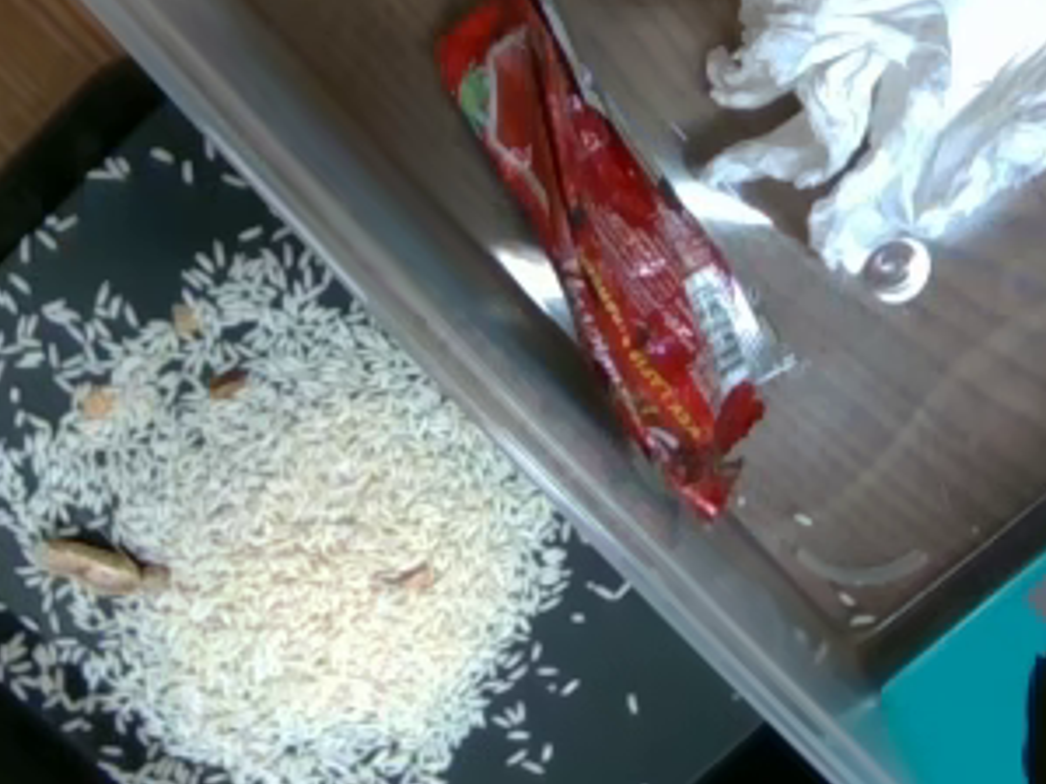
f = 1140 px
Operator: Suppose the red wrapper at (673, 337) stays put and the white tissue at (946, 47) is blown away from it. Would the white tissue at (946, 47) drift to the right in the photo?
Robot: yes
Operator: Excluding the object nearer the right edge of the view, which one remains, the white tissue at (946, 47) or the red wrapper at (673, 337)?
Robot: the red wrapper
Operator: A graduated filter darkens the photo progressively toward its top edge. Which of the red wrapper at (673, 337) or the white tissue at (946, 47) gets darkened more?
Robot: the white tissue
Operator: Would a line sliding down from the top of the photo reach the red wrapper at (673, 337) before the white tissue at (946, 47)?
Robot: no
